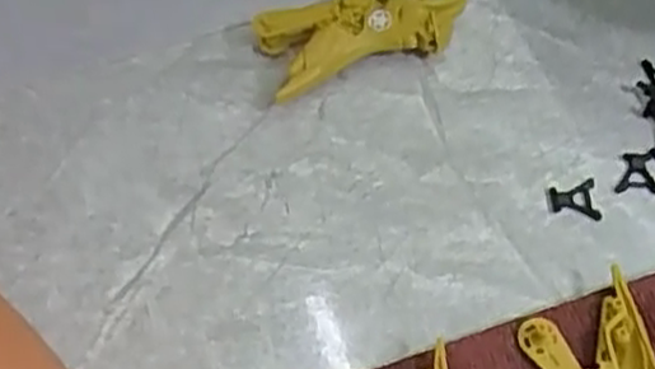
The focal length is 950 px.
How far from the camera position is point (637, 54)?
0.46 m

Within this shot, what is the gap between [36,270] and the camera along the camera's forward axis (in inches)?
15.89

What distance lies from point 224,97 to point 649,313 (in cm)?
21.3

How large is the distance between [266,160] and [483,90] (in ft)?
0.36

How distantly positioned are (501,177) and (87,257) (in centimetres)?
18.2

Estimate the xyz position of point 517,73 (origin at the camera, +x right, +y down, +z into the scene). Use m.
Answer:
(0.092, -0.054, 0.453)

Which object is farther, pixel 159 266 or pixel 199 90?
pixel 199 90

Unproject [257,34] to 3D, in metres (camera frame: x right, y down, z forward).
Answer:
(-0.033, -0.072, 0.453)

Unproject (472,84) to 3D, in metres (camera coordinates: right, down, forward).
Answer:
(0.069, -0.048, 0.448)

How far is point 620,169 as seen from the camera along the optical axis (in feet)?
1.37

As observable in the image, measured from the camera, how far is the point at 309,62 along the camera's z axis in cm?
43.2

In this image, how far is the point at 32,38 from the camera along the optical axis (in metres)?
0.48

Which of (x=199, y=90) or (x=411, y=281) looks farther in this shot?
(x=199, y=90)

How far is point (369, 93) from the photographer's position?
0.45 meters

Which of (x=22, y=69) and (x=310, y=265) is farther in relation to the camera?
(x=22, y=69)

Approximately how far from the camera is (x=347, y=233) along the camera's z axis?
407 mm

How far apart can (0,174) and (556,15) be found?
275 millimetres

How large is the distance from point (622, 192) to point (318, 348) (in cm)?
15.1

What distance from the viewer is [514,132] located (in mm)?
431

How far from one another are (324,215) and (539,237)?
0.09 m

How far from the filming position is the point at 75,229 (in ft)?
1.36
